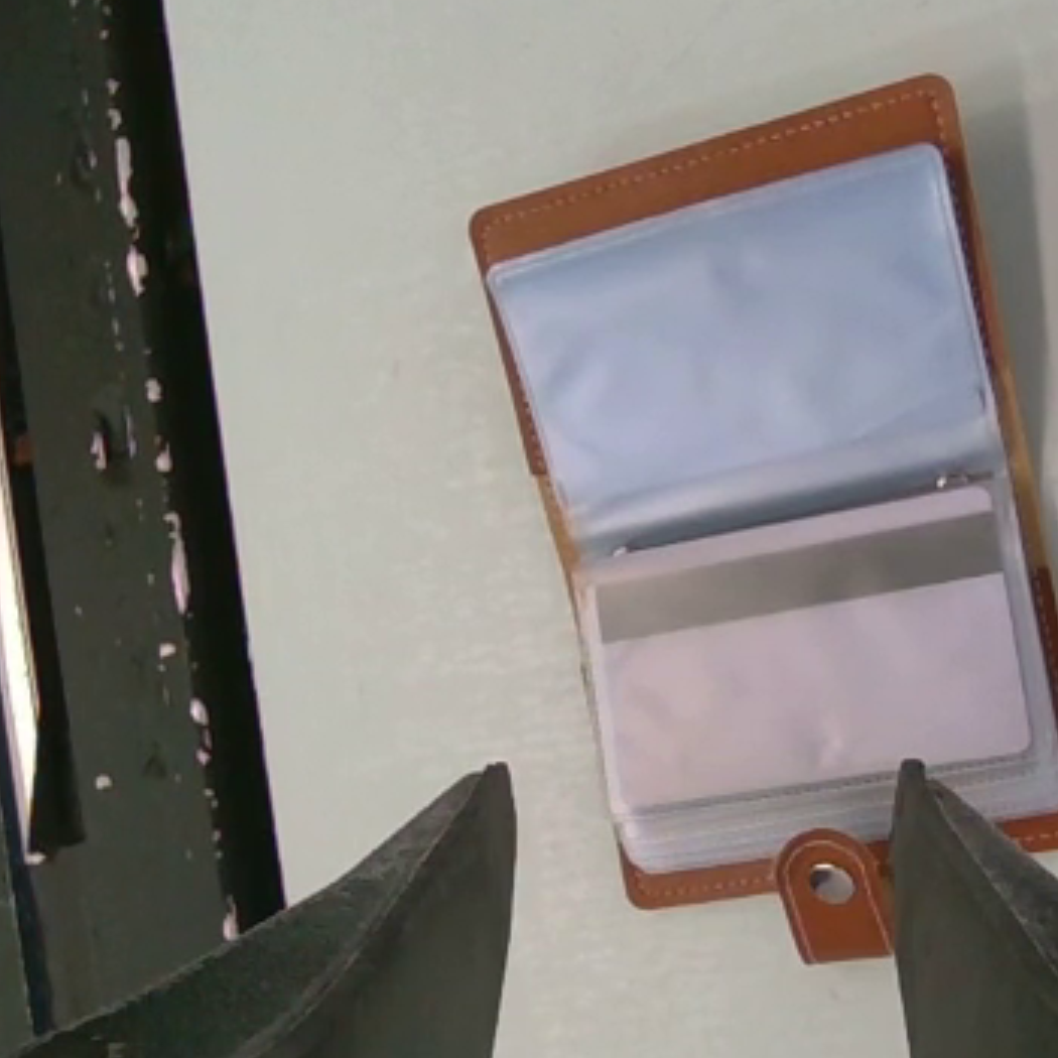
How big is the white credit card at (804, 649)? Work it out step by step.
Actual size ≈ 8.8 cm
Edges: (594, 682), (1012, 617)
Size in pixels = √((1012 - 594)² + (682 - 617)²) = 423 px
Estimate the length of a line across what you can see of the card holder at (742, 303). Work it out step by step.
Actual size ≈ 10.1 cm
Edges: (562, 554), (1026, 455)
Size in pixels = √((1026 - 562)² + (554 - 455)²) = 474 px
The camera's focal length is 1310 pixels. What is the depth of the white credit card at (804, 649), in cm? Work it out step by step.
Distance = focal length · actual size / size in pixels = 1310 · 8.8 / 423 = 27.3 cm
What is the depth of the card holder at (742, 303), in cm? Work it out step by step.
Distance = focal length · actual size / size in pixels = 1310 · 10.1 / 474 = 27.9 cm
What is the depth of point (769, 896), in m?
0.289
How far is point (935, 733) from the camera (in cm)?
26.0
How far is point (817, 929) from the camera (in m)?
0.264
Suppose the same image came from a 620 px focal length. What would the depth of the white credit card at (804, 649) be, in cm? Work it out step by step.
Distance = focal length · actual size / size in pixels = 620 · 8.8 / 423 = 12.9 cm
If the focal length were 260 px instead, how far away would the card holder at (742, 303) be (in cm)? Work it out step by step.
Distance = focal length · actual size / size in pixels = 260 · 10.1 / 474 = 5.5 cm
